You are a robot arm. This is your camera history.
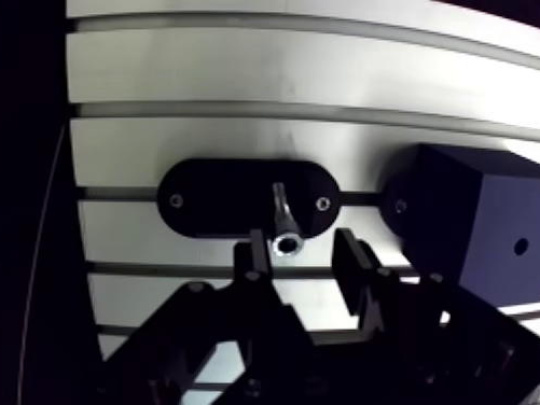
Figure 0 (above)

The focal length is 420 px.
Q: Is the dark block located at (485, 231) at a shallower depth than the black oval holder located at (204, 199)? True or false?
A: true
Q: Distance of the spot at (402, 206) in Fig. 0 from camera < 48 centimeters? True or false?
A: true
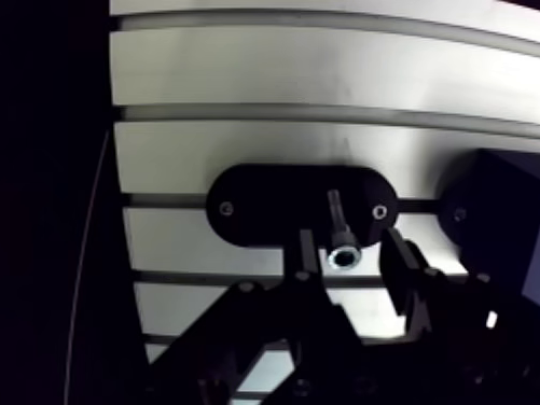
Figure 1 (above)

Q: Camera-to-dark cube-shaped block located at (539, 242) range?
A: about 15.9 centimeters
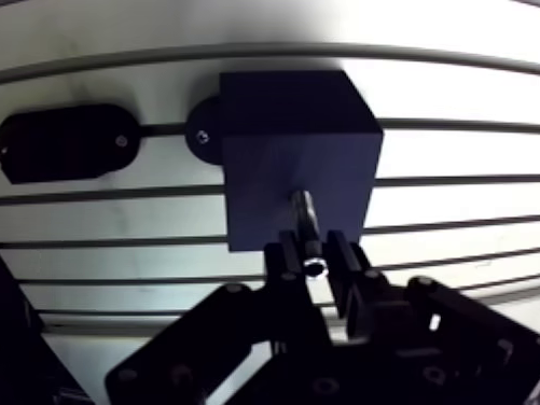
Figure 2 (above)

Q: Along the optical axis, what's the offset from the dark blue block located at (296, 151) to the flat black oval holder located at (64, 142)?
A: about 4.3 centimeters
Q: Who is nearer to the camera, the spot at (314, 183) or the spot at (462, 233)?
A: the spot at (314, 183)
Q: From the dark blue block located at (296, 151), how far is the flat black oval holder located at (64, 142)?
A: about 14.4 centimeters
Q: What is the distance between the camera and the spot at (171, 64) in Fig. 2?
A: about 22.2 centimeters
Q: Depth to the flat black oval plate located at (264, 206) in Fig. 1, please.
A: about 21.6 centimeters
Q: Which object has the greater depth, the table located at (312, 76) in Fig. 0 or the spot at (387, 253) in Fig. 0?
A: the spot at (387, 253) in Fig. 0
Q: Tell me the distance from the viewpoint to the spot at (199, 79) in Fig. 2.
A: about 23.1 centimeters
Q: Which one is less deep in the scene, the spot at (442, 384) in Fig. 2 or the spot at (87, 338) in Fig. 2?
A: the spot at (442, 384) in Fig. 2
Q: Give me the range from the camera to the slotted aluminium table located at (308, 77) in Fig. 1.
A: about 20.5 centimeters
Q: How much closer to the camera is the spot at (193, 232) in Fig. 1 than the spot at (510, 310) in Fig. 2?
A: 20.2 centimeters
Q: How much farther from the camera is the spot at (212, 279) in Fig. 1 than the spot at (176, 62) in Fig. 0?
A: 3.9 centimeters
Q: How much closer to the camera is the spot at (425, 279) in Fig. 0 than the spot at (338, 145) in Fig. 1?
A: 8.0 centimeters
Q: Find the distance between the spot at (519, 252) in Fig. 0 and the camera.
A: about 19.2 centimeters
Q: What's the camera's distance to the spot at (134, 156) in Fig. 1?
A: about 22.0 centimeters
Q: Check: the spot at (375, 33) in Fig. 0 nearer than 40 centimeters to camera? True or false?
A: true
